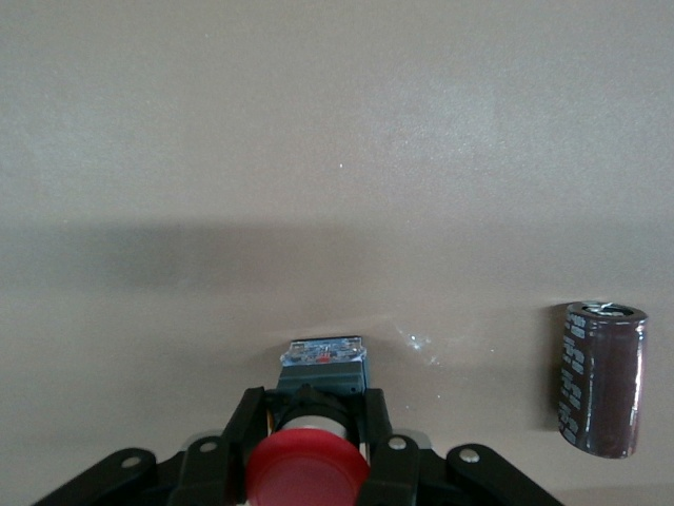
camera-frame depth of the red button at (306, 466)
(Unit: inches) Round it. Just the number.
4

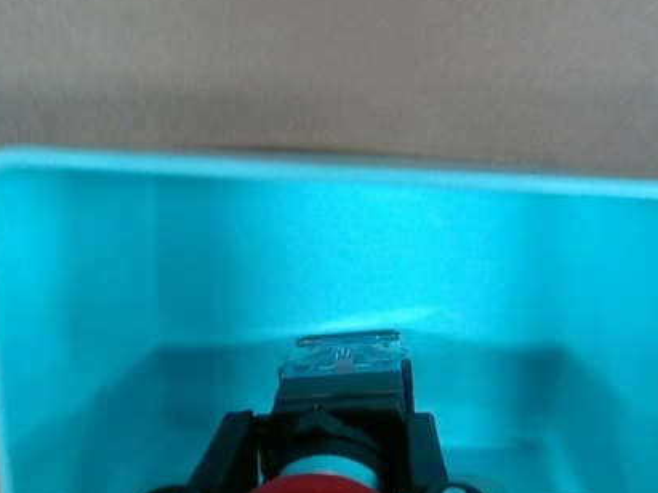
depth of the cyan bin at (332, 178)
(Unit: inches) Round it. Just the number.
5

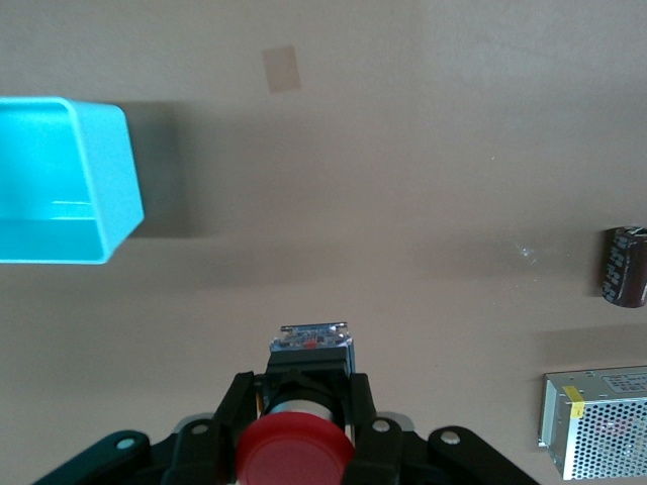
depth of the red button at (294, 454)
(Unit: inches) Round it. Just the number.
4

